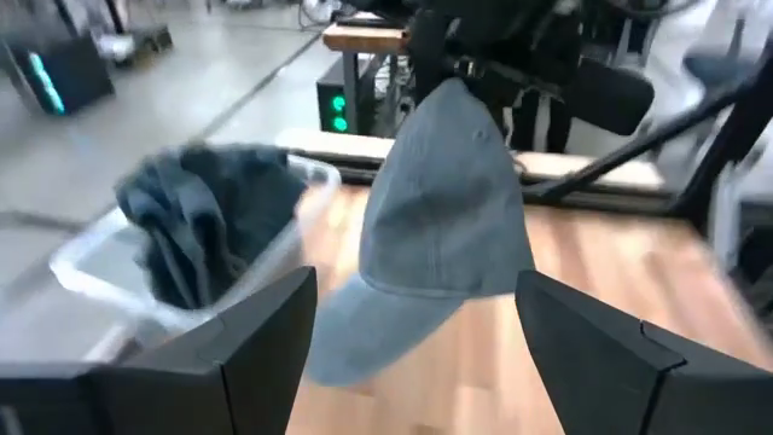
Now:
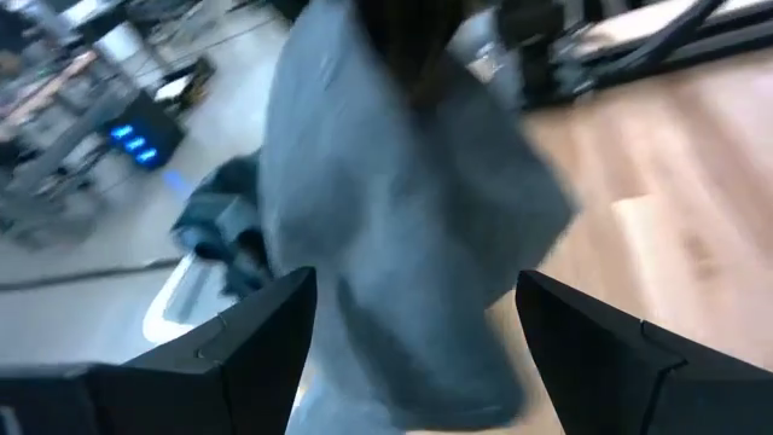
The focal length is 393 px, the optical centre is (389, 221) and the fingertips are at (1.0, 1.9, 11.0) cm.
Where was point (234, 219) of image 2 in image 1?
[192, 198]
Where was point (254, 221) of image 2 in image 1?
[211, 206]
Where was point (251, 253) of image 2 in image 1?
[200, 233]
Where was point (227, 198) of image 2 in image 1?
[185, 176]
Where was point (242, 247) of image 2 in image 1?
[194, 226]
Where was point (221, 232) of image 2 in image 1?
[173, 206]
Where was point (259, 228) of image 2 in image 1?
[213, 213]
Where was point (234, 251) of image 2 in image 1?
[183, 227]
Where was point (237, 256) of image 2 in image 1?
[179, 232]
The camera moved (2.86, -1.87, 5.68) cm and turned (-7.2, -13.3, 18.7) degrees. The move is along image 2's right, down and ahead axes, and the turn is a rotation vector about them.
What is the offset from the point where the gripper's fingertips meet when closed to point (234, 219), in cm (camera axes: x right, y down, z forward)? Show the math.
Same point in image 1: (192, 198)
Lens distortion: small
Corrected for the turn = (192, 198) rotated by (7.2, 13.3, -18.7) degrees = (289, 198)
Parallax in x = 289 - 234 = 55 px
Pixels from centre = 289 - 389 = -100 px
Depth = (focal length · move right - pixels from centre · move ahead) / parallax = (393 · 2.86 - (-100) · 5.68) / 55 = (1123.98 - (-568)) / 55 = 1691.98 / 55 = 30.8 cm
Right of the camera = (x - centre x) · depth / focal length = (234 - 389) · 30.8 / 393 = -12.1 cm
Down from the camera = (y - centre y) · depth / focal length = (219 - 221) · 30.8 / 393 = -0.2 cm
From the fingertips = (right, down, depth) - fingertips = (-12.1, -0.2, 30.8) - (1.0, 1.9, 11.0) = (-13.1, -2.1, 19.8) cm
Is that point where the fingertips would close? no
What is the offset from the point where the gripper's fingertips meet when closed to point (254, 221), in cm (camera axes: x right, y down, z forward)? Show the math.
Same point in image 1: (211, 206)
Lens distortion: small
Corrected for the turn = (211, 206) rotated by (7.2, 13.3, -18.7) degrees = (307, 200)
Parallax in x = 307 - 254 = 53 px
Pixels from centre = 307 - 389 = -82 px
Depth = (focal length · move right - pixels from centre · move ahead) / parallax = (393 · 2.86 - (-82) · 5.68) / 53 = (1123.98 - (-465.76)) / 53 = 1589.74 / 53 = 30.0 cm
Right of the camera = (x - centre x) · depth / focal length = (254 - 389) · 30.0 / 393 = -10.3 cm
Down from the camera = (y - centre y) · depth / focal length = (221 - 221) · 30.0 / 393 = 0.0 cm
From the fingertips = (right, down, depth) - fingertips = (-10.3, 0.0, 30.0) - (1.0, 1.9, 11.0) = (-11.3, -1.9, 19.0) cm
Is that point where the fingertips would close? no
